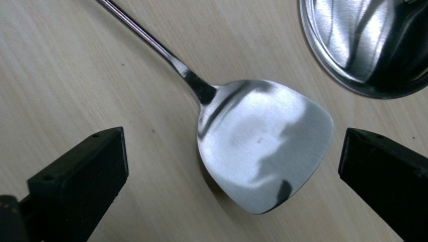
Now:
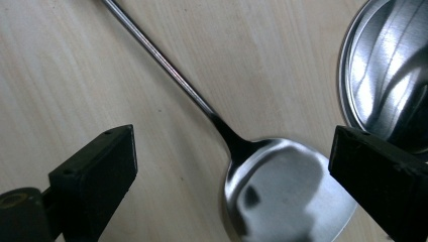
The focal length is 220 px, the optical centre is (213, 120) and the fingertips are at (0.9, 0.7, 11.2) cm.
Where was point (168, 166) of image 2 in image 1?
[137, 119]
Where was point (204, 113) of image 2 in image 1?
[167, 63]
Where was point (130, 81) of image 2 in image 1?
[91, 38]
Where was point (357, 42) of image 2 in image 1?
out of view
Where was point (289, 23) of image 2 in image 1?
out of view
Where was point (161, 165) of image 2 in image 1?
[130, 119]
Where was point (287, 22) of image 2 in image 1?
out of view
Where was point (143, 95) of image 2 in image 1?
[105, 51]
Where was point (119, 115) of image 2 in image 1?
[84, 72]
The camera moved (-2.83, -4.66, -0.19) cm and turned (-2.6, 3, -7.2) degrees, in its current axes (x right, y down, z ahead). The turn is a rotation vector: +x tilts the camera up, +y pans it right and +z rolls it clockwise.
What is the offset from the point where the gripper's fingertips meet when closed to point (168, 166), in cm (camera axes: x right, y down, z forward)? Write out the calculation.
Same point in image 1: (137, 119)
Lens distortion: small
Corrected for the turn = (137, 119) rotated by (2.6, -3, 7.2) degrees = (125, 98)
Shift in y = 98 - 166 = -68 px
Pixels from centre = 98 - 120 = -22 px
Depth = (focal length * move down - pixels from centre * move ahead) / shift = (220 * (-4.66) - (-22) * (-0.19)) / (-68) = (-1025.2 - 4.18) / (-68) = -1029.38 / (-68) = 15.1 cm
Right of the camera = (x - centre x) * depth / focal length = (168 - 213) * 15.1 / 220 = -3.1 cm
Down from the camera = (y - centre y) * depth / focal length = (166 - 120) * 15.1 / 220 = 3.2 cm
Offset = (right, down, depth) - fingertips = (-3.1, 3.2, 15.1) - (0.9, 0.7, 11.2) = (-4.0, 2.5, 3.9) cm
Between the fingers? no
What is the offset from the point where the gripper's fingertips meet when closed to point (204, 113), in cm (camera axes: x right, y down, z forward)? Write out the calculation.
Same point in image 1: (167, 63)
Lens distortion: small
Corrected for the turn = (167, 63) rotated by (2.6, -3, 7.2) degrees = (163, 45)
Shift in y = 45 - 113 = -68 px
Pixels from centre = 45 - 120 = -75 px
Depth = (focal length * move down - pixels from centre * move ahead) / shift = (220 * (-4.66) - (-75) * (-0.19)) / (-68) = (-1025.2 - 14.25) / (-68) = -1039.45 / (-68) = 15.3 cm
Right of the camera = (x - centre x) * depth / focal length = (204 - 213) * 15.3 / 220 = -0.6 cm
Down from the camera = (y - centre y) * depth / focal length = (113 - 120) * 15.3 / 220 = -0.5 cm
Offset = (right, down, depth) - fingertips = (-0.6, -0.5, 15.3) - (0.9, 0.7, 11.2) = (-1.5, -1.2, 4.1) cm
Between the fingers? no
